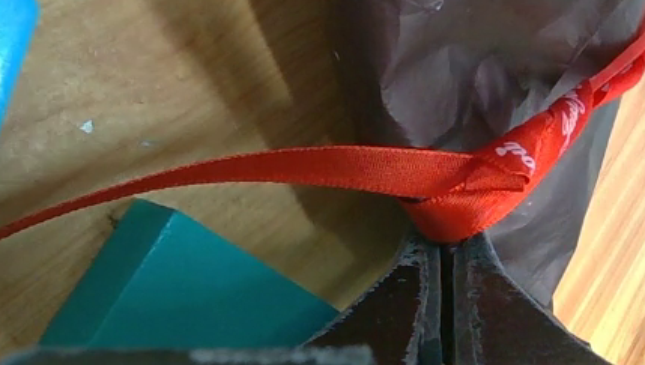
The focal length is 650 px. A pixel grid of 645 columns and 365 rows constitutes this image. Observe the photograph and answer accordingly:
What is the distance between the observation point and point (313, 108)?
129mm

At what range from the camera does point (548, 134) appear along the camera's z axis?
0.384 feet

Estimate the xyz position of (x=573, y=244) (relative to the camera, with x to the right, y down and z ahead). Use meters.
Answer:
(0.072, 0.018, 0.178)

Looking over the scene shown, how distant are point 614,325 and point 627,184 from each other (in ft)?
0.177

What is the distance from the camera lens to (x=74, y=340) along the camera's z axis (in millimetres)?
97

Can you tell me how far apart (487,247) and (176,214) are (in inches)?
2.14

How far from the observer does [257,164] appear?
0.106 meters

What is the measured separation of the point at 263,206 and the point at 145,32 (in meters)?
0.037

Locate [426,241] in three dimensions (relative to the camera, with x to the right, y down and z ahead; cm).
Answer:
(2.0, 1.1, 12.3)

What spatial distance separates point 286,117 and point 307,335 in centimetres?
4.0

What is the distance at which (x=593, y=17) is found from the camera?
0.130 m

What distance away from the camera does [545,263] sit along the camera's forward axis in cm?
17.2

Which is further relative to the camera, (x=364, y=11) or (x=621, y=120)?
(x=621, y=120)

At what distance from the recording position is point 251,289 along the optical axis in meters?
0.109

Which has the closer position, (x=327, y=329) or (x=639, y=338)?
(x=327, y=329)

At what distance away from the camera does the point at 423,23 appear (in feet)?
0.360

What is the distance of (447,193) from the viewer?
0.112 meters

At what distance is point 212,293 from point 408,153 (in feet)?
0.123

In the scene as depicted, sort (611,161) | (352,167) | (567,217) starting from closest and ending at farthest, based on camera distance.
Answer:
(352,167), (567,217), (611,161)

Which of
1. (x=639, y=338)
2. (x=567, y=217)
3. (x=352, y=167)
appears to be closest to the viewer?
(x=352, y=167)

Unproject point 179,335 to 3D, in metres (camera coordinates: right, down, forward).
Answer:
(-0.020, 0.022, 0.103)

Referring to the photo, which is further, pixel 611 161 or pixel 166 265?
pixel 611 161
